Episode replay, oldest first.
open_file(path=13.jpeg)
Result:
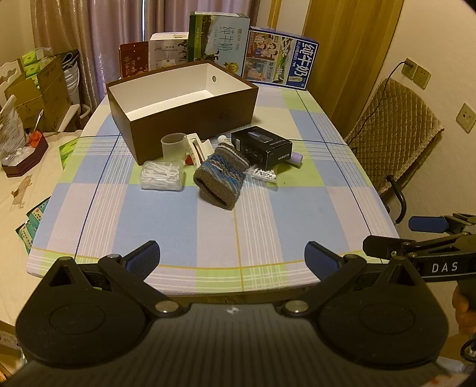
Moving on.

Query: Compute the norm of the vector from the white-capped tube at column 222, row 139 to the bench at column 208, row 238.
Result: Around 25.3 cm.
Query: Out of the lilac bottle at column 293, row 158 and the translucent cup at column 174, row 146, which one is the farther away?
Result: The lilac bottle is farther.
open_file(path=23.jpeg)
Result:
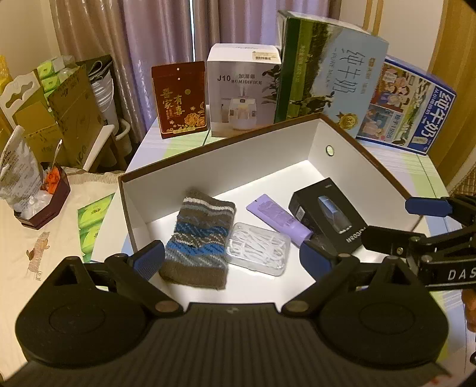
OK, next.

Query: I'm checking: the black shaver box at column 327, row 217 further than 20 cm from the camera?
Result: Yep
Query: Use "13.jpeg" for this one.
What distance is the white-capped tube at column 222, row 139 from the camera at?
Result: Approximately 52.4 cm.
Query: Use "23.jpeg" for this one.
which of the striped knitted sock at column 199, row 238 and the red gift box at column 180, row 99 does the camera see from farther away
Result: Looks like the red gift box.
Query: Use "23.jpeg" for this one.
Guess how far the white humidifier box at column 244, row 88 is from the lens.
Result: Around 38.8 cm.
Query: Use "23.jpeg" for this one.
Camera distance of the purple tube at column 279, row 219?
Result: Close to 33.0 cm.
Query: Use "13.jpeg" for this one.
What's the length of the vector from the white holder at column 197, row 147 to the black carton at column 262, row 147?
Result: I get 13.9 cm.
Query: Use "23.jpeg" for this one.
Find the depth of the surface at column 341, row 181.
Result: The depth is 36.9 cm.
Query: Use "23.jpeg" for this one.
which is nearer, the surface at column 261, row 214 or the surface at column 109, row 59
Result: The surface at column 261, row 214, I think.
